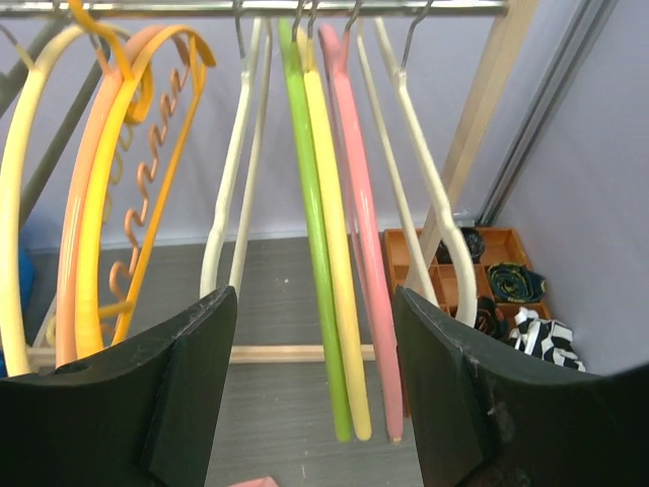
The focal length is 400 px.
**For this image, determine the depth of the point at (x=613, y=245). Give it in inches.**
21.6 inches.

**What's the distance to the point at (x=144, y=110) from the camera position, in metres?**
0.286 metres.

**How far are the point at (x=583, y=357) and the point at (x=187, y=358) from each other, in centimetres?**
70.6 centimetres.

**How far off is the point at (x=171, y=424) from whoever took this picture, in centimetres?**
8.7 centimetres.

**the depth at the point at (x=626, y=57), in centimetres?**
50.3 centimetres.

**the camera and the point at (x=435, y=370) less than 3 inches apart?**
No.

